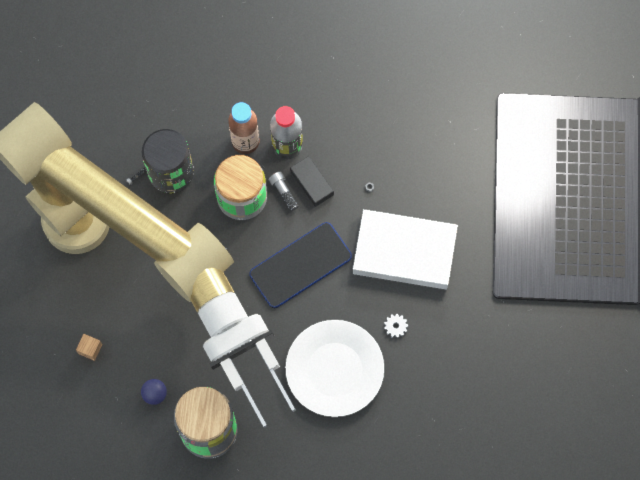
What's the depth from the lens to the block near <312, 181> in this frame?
~282 centimeters
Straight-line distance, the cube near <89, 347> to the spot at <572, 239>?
~78 centimeters
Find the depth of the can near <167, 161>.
~274 centimeters
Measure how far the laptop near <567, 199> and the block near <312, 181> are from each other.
~41 centimeters
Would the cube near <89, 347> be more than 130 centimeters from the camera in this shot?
yes
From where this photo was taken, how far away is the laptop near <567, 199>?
~282 centimeters
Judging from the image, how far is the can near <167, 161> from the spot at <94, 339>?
~30 centimeters
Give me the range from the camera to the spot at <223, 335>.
~259 centimeters
